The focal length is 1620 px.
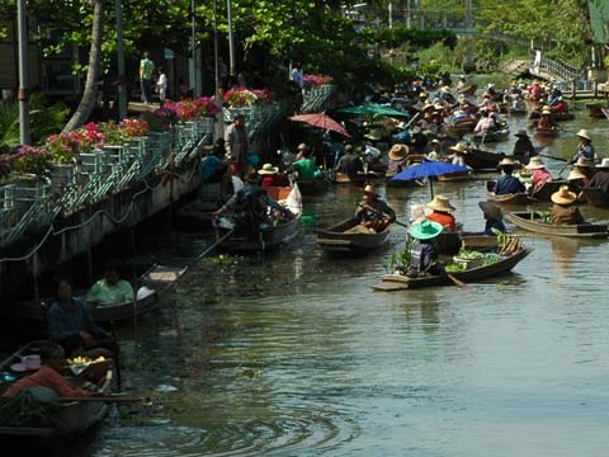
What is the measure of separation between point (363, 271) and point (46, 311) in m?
10.00

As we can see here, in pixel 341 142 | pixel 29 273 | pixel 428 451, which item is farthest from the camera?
pixel 341 142

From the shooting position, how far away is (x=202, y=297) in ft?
104

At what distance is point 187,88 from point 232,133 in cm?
1511

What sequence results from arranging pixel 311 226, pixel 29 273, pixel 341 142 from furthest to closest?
pixel 341 142
pixel 311 226
pixel 29 273

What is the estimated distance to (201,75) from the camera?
59845 mm

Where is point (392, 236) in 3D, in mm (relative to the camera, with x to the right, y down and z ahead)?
(2112, 198, 38817)

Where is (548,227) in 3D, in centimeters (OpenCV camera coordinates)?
(569, -1, 3767)

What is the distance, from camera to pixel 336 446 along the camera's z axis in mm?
20824

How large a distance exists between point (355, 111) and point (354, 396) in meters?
37.1

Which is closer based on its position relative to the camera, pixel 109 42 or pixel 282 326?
pixel 282 326

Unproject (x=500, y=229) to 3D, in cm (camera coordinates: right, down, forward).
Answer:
(420, 1, 3466)

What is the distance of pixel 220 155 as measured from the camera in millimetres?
45009

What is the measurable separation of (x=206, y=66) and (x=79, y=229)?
33.0 meters

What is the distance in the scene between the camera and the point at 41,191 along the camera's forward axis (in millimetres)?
26614

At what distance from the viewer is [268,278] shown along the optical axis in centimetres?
3389

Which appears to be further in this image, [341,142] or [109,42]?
[341,142]

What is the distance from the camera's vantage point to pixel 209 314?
29.9 m

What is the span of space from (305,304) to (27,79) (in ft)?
22.5

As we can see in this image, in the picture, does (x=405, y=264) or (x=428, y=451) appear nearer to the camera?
(x=428, y=451)

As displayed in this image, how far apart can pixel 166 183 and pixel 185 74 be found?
29.5 meters

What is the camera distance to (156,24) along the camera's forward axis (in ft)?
163

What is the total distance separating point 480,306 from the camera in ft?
98.3
